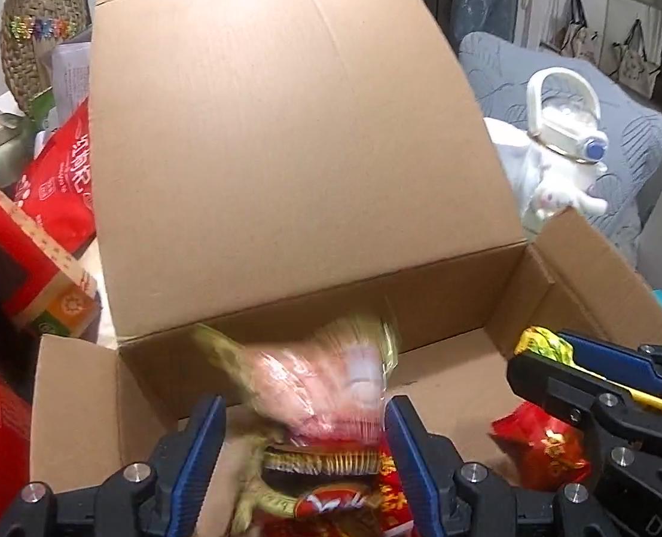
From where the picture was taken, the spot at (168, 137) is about 159 mm away.
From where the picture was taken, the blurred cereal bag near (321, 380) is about 143 mm away.
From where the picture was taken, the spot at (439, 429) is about 205 mm away.
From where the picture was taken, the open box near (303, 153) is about 174 mm away.
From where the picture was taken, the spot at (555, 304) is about 189 mm away.
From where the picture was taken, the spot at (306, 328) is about 182 mm away.
